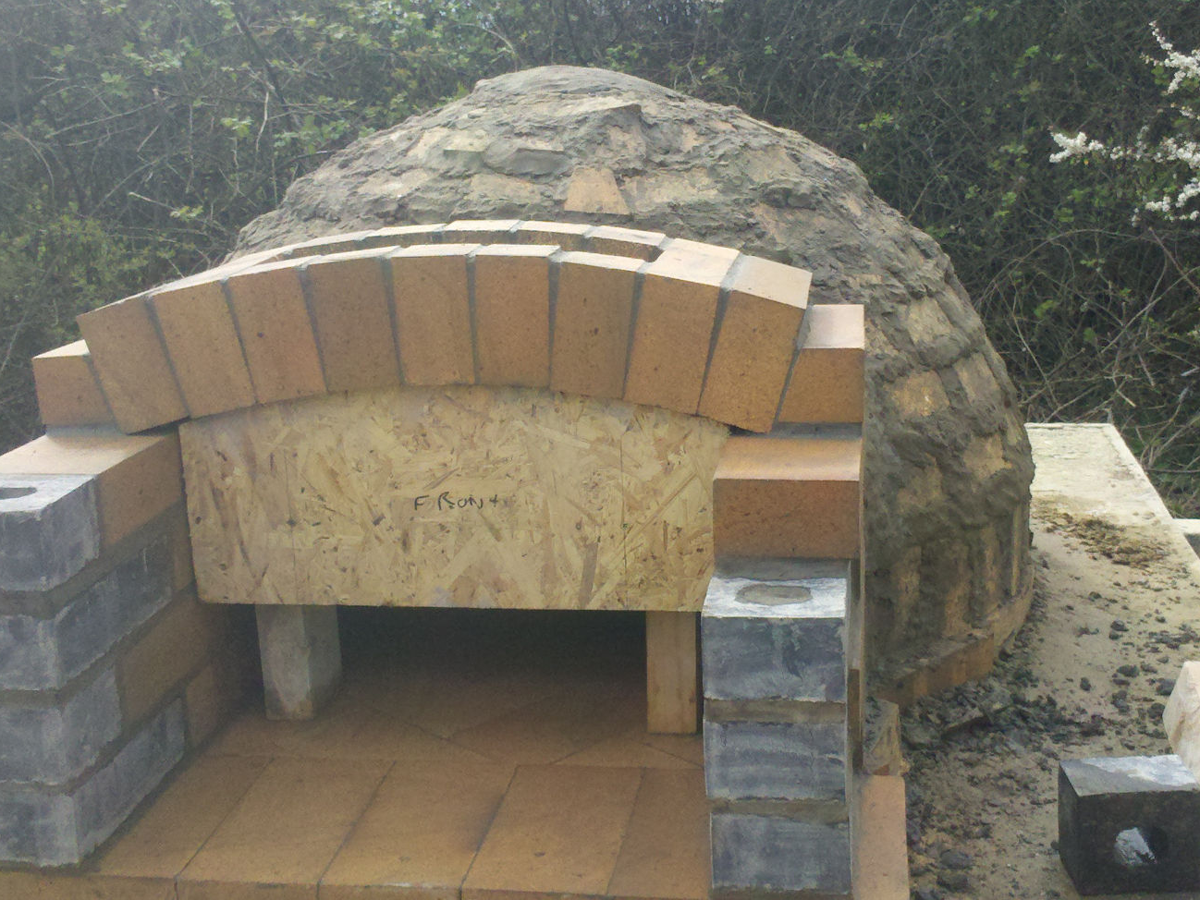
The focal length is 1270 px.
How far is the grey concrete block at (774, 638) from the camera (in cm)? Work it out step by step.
Opposite edges: (702, 638), (847, 638)
Real size: about 23.0 cm
Apparent size = 847 - 702 = 145 px
Distance from the camera = focal length * real size / apparent size = 1270 * 23.0 / 145 = 201.4 cm
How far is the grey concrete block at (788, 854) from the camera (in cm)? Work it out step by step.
Opposite edges: (710, 854), (850, 854)
Real size: about 23.0 cm
Apparent size = 850 - 710 = 140 px
Distance from the camera = focal length * real size / apparent size = 1270 * 23.0 / 140 = 208.6 cm
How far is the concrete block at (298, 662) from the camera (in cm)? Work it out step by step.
Opposite edges: (298, 605), (298, 720)
Real size: about 25.6 cm
Apparent size = 720 - 605 = 115 px
Distance from the camera = focal length * real size / apparent size = 1270 * 25.6 / 115 = 282.7 cm
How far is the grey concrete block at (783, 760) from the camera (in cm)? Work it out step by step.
Opposite edges: (704, 758), (847, 758)
Real size: about 23.2 cm
Apparent size = 847 - 704 = 143 px
Distance from the camera = focal length * real size / apparent size = 1270 * 23.2 / 143 = 206.0 cm
